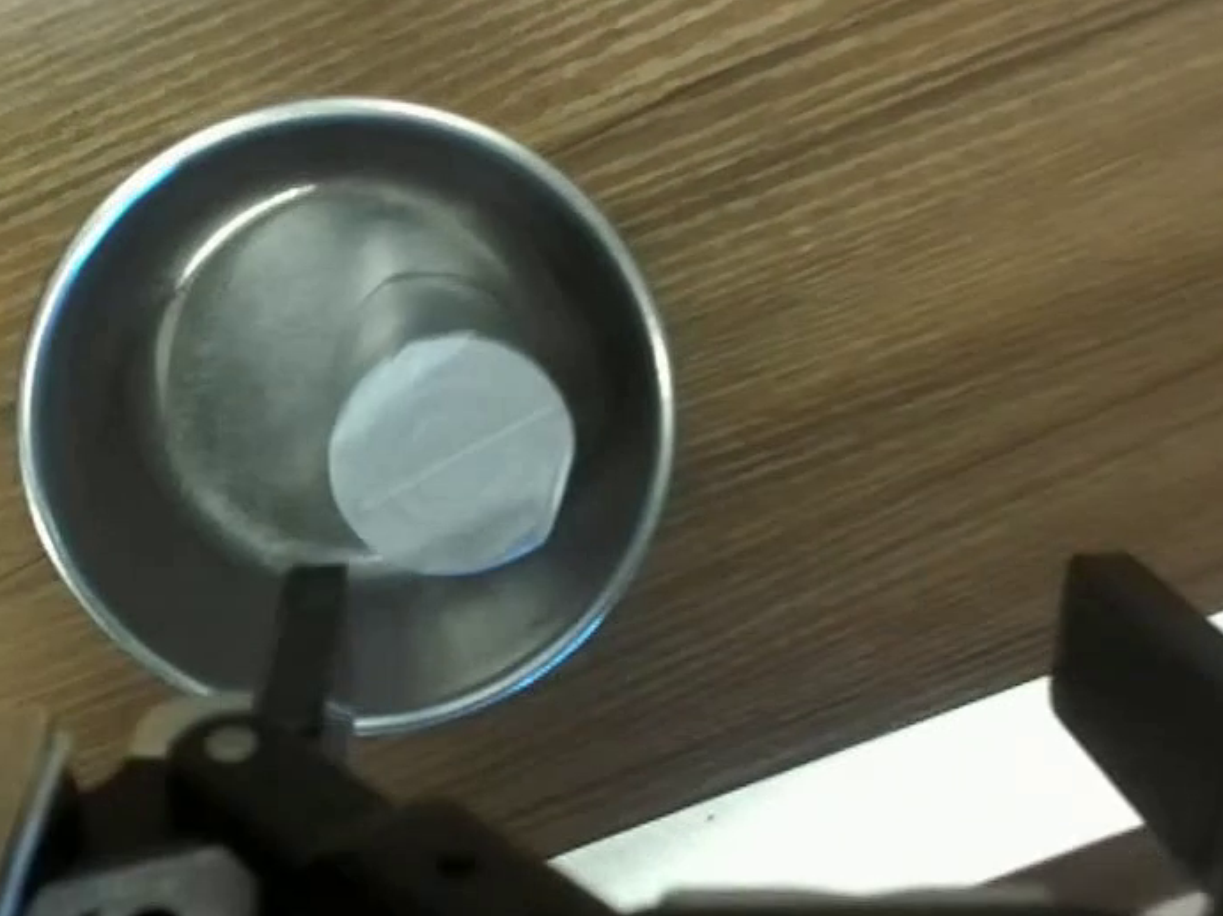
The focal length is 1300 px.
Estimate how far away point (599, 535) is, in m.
0.274
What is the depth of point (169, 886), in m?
0.113
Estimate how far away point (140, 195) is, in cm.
25.1
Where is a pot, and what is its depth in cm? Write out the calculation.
Pixel: (100, 422)
Edge pixels: (31, 332), (668, 486)
Size in pixels = √((668 - 31)² + (486 - 332)²) = 655 px
Physical size ≈ 13.1 cm
Distance from the camera = focal length · physical size / size in pixels = 1300 · 13.1 / 655 = 26.0 cm
